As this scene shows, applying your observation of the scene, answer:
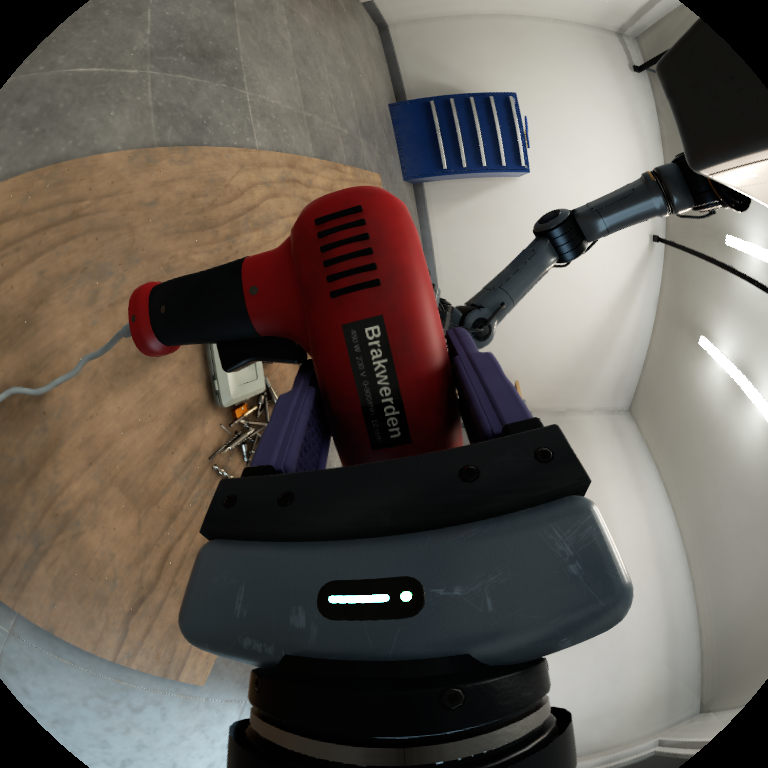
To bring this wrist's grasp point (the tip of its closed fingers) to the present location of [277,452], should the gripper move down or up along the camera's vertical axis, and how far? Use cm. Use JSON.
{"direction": "down", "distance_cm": 3.3}

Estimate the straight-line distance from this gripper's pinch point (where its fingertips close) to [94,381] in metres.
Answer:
0.353

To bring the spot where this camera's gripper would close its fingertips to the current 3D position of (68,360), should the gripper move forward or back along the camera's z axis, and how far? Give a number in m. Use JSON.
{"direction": "forward", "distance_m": 0.035}

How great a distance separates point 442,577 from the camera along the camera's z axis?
0.135 feet

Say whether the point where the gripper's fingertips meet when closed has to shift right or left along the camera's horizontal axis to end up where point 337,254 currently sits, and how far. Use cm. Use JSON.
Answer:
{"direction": "left", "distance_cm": 1.9}

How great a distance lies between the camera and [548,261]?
0.451 meters

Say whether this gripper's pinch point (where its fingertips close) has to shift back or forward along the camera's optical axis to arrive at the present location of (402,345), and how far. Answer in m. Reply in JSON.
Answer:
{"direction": "back", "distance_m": 0.045}

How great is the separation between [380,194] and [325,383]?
0.084 m

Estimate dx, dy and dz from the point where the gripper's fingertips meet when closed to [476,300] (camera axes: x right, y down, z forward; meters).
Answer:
(0.162, -0.138, 0.331)

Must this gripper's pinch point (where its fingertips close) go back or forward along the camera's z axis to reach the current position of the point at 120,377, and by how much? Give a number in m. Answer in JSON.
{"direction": "forward", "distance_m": 0.109}

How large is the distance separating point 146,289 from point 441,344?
0.179m

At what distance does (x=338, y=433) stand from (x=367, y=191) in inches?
4.10

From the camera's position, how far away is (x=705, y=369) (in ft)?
4.533

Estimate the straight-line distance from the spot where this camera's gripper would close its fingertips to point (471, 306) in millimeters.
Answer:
403

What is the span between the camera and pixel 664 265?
180.8 cm

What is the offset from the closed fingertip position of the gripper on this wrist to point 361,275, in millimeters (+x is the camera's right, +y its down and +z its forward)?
(-10, -31, -49)

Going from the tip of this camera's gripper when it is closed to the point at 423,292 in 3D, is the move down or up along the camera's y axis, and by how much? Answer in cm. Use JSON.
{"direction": "up", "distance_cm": 2.7}

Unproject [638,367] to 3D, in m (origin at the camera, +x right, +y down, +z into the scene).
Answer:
(3.025, -0.196, 2.536)

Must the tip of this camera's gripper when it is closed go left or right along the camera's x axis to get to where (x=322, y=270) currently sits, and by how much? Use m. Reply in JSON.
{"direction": "left", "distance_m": 0.026}

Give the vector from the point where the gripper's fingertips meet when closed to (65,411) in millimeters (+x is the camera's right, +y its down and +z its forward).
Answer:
(-358, 40, 31)
